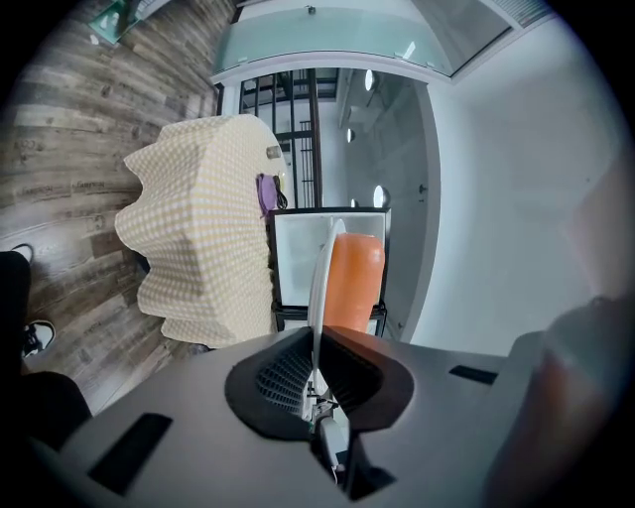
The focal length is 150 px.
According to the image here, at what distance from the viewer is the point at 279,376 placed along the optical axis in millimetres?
68

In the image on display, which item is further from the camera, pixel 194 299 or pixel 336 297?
pixel 194 299

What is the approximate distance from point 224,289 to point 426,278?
5.678ft

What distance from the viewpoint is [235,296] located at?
31.9 cm

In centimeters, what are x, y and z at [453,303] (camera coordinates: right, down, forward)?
(166.7, 61.2, 139.9)

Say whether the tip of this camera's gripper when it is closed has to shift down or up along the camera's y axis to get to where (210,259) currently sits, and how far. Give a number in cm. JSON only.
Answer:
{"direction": "up", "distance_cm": 4.2}

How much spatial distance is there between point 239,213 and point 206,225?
12.0cm

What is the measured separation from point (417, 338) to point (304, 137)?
8.339ft

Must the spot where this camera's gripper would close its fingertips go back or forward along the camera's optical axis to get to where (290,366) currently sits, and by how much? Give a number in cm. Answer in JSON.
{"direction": "back", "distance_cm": 3.2}

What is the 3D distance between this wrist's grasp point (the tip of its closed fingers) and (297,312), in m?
0.49

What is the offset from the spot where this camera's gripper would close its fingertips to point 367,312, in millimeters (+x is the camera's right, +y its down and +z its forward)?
(33, -5, 3)

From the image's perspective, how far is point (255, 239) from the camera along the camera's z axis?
0.43 m

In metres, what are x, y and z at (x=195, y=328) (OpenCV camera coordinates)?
(-0.321, 0.202, 0.308)

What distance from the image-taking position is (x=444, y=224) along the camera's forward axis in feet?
3.78

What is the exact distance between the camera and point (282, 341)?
8.2 centimetres

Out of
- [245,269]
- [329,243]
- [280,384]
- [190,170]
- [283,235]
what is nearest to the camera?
[280,384]

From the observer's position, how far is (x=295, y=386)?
82mm

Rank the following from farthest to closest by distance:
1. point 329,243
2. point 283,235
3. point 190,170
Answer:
point 283,235
point 190,170
point 329,243

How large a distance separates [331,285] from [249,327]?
1.240ft

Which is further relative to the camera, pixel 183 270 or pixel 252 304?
pixel 252 304

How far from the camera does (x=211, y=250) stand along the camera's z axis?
246mm

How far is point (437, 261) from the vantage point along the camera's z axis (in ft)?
4.11

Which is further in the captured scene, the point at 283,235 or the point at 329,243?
the point at 283,235

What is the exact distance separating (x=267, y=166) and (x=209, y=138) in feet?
1.02

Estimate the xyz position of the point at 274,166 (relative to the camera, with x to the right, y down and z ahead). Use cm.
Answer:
(-18.5, -37.7, 58.3)

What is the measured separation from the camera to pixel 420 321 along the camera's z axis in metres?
1.47

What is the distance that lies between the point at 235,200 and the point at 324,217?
0.29m
